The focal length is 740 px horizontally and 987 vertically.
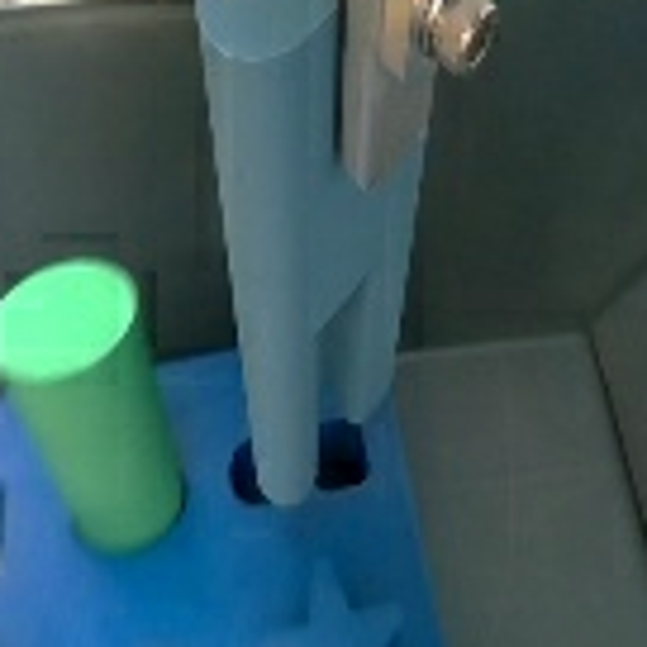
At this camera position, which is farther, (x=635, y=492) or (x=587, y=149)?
(x=635, y=492)

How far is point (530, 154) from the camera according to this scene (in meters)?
0.329

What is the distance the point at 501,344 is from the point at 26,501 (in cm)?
23.4

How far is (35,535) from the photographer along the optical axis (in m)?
0.290

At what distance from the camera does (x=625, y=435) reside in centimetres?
36.1

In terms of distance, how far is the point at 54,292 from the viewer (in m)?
0.215

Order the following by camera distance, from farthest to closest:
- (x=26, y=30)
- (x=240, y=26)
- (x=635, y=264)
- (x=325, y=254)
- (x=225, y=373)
(x=635, y=264) → (x=225, y=373) → (x=26, y=30) → (x=325, y=254) → (x=240, y=26)

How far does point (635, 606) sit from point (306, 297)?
231 mm

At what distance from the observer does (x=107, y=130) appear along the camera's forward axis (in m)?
0.303

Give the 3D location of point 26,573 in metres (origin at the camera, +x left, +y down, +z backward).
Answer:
(0.113, 0.071, -0.284)

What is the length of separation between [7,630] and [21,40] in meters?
0.167

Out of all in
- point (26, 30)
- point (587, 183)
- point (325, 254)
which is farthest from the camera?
point (587, 183)

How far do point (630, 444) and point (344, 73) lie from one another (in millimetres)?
274

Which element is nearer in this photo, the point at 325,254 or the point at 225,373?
the point at 325,254

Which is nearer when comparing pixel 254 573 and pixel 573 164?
pixel 254 573

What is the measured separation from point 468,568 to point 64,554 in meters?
0.173

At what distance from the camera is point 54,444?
231 mm

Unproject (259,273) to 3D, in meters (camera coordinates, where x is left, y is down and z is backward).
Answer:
(0.015, -0.009, -0.167)

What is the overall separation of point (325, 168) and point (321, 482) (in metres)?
0.202

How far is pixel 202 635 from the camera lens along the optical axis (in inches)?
10.91

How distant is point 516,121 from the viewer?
31.9 centimetres

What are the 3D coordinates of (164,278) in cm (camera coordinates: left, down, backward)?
(7.5, -1.6, -34.7)

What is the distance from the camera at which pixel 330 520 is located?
0.970ft
